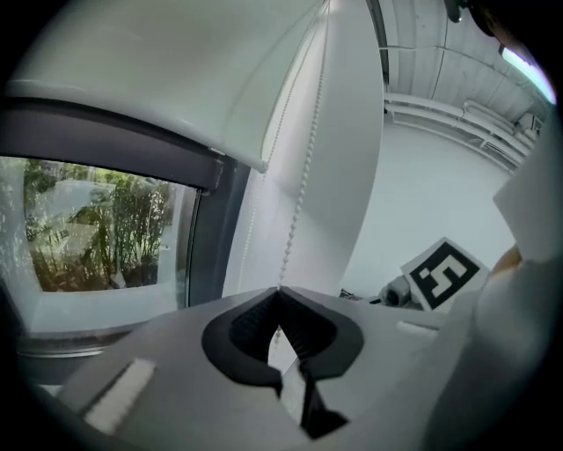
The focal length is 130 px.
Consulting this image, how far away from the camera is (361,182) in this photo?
15.4cm

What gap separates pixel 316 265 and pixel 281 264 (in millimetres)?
62

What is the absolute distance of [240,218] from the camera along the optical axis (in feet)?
0.93

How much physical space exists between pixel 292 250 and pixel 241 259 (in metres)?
0.13

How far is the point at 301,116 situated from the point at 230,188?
7.85 inches

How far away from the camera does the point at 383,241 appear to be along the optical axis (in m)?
1.19

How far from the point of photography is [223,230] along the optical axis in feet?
0.88

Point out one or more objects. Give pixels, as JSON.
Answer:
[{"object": "chain", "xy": [303, 176]}]

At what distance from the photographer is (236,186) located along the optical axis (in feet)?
0.84

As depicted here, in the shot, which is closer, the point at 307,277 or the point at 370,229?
the point at 307,277

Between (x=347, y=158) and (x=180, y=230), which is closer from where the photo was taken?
(x=347, y=158)

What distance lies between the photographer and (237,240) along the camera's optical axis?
287 mm

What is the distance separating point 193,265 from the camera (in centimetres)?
33.9

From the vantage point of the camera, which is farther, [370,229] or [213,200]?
[370,229]

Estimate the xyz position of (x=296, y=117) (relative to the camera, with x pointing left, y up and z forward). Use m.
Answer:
(-0.035, 0.206, 0.217)

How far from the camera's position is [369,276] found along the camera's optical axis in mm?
1201

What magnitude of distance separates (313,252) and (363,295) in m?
1.52

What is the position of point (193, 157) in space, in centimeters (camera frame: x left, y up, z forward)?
(16.2, 12.5, 21.0)
